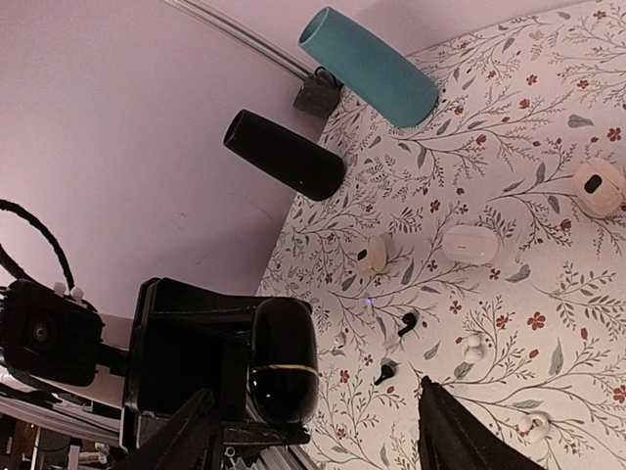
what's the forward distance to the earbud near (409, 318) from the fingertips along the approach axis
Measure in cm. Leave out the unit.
22.0

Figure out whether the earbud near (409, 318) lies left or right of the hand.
right

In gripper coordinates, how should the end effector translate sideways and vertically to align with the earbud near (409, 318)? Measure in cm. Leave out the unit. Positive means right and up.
10.7, -15.2

